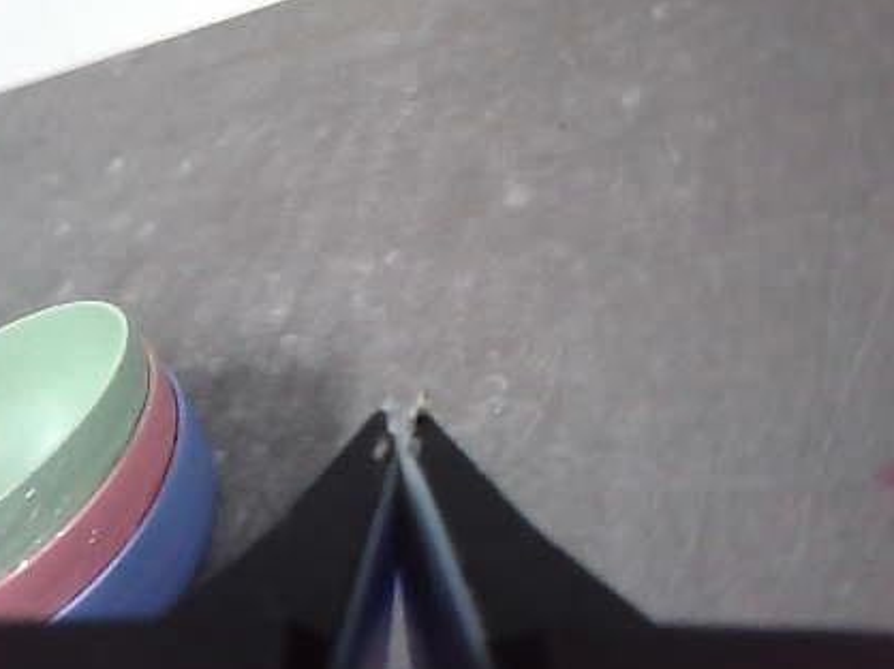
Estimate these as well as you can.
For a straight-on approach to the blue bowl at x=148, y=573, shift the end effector 9.2 cm left and 16.9 cm down.
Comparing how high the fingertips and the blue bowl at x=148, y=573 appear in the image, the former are higher.
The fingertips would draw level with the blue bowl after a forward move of 17.4 cm.
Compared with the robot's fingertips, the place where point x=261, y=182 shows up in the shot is higher.
